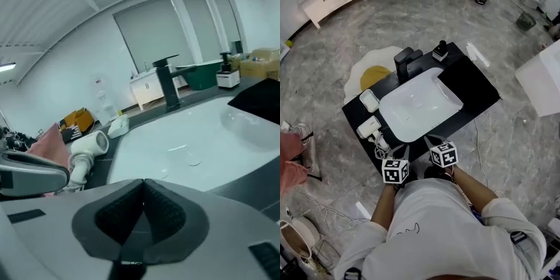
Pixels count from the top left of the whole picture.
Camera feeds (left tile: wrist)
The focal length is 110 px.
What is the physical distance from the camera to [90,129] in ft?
10.178

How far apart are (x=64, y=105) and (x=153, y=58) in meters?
3.045

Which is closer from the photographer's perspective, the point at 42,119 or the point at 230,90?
the point at 230,90

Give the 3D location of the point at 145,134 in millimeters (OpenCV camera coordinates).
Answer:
(18, -18, 357)

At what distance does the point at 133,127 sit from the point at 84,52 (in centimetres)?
321.7

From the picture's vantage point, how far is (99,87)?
258.0 centimetres

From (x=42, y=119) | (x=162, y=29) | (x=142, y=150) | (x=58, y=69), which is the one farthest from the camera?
(x=42, y=119)

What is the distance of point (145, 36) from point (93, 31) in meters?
1.372

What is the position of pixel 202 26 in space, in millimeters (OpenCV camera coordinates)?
(1642, -2919, 1791)

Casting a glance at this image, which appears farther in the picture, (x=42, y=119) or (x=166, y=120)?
(x=42, y=119)

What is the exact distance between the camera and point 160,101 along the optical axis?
8.762 feet

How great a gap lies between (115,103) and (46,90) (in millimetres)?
2404

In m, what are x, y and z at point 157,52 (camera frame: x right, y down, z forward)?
(0.439, -2.243, 2.344)

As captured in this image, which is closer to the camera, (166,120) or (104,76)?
(166,120)

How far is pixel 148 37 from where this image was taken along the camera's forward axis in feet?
6.986

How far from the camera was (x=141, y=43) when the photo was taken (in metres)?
2.213

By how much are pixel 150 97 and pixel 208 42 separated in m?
2.307

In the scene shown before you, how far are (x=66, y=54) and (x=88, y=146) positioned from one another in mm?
3561

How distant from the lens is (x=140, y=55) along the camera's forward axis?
2403 mm

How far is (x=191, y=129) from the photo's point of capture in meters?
0.283

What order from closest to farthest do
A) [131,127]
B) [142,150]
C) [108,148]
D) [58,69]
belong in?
[142,150]
[108,148]
[131,127]
[58,69]

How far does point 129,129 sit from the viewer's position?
41.3 cm

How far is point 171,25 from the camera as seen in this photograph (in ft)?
6.202
